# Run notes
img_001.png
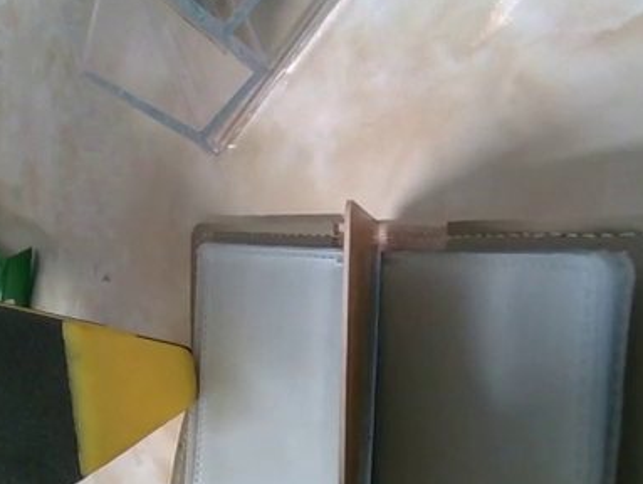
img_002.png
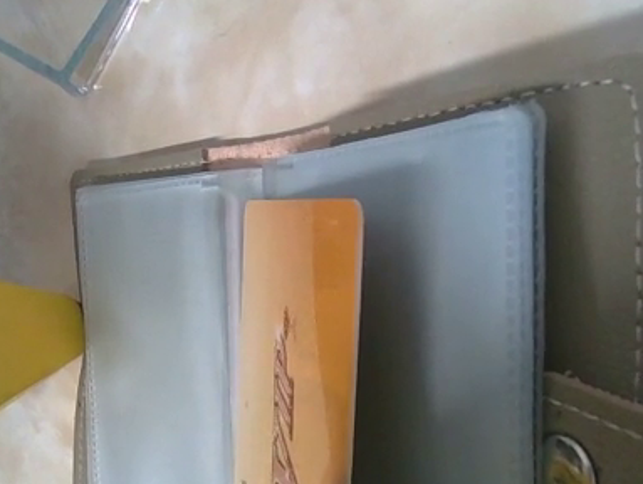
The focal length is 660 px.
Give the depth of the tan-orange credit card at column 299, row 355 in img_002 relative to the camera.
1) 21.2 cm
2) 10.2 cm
2
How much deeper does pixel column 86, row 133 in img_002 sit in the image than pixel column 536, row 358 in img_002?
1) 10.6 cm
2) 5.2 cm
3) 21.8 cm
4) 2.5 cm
1
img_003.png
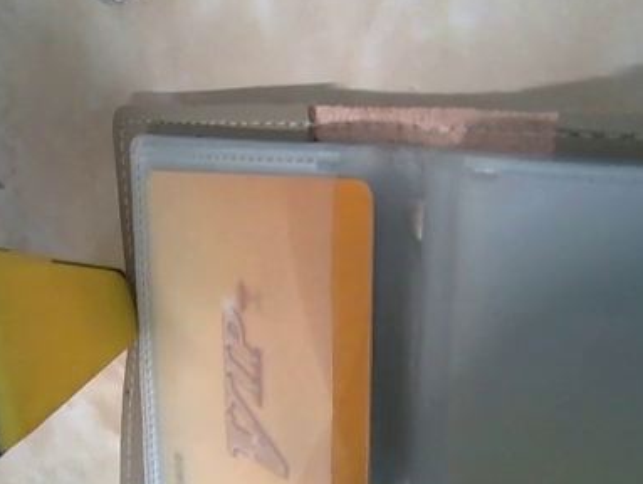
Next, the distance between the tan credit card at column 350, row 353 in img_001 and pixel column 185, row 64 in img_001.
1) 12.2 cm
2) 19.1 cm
1
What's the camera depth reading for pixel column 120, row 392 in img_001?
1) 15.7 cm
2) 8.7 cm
1
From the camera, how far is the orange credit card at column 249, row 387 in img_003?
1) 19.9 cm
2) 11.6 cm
2
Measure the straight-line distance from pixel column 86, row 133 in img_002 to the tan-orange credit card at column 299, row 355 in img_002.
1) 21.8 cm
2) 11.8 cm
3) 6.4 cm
2
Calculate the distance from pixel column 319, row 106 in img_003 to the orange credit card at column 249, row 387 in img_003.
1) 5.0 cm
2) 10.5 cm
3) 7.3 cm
1
